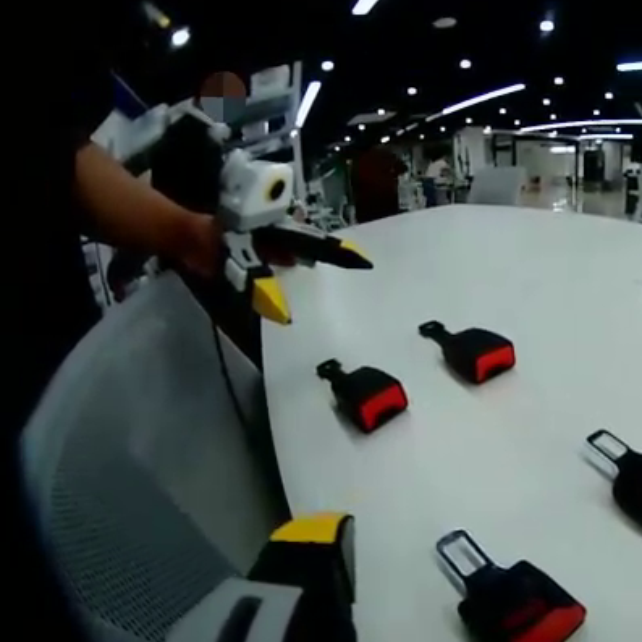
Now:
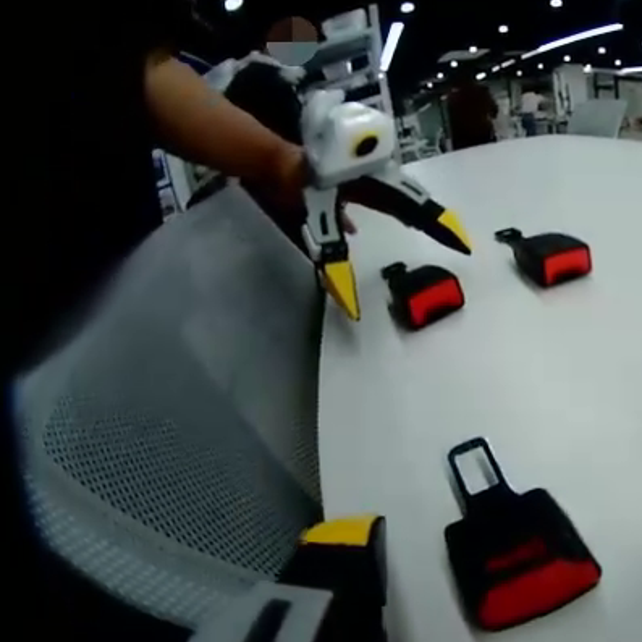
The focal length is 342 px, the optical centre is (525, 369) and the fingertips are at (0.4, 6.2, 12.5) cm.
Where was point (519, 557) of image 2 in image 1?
[527, 613]
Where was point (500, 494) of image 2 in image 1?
[490, 571]
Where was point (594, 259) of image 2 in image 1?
[516, 353]
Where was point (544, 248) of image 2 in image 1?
[474, 347]
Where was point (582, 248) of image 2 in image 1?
[507, 345]
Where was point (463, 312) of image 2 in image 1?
[409, 415]
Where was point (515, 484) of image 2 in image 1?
[499, 562]
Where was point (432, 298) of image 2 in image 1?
[380, 403]
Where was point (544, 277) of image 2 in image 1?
[475, 374]
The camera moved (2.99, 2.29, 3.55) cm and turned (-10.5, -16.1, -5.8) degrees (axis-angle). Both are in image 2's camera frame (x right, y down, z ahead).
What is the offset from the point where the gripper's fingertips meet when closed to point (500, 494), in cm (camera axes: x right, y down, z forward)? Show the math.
In image 1: (490, 571)
Lens distortion: too large to triangulate
Depth by eye ≈ 13.5 cm
Right of the camera ≈ -1.0 cm
Down from the camera ≈ 5.2 cm
Offset = (right, down, depth) − fingertips = (-1.0, 5.2, 13.5) − (0.4, 6.2, 12.5) = (-1.4, -1.0, 1.0) cm
Would the fingertips close on that exact spot? maybe
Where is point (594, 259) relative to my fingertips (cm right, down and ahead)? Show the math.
In image 1: (516, 353)
Lens distortion: too large to triangulate
Depth by eye ≈ 31.8 cm
Right of the camera ≈ 6.7 cm
Down from the camera ≈ -10.7 cm
Offset = (right, down, depth) − fingertips = (6.7, -10.7, 31.8) − (0.4, 6.2, 12.5) = (6.3, -16.9, 19.3) cm
Would the fingertips close on that exact spot? no
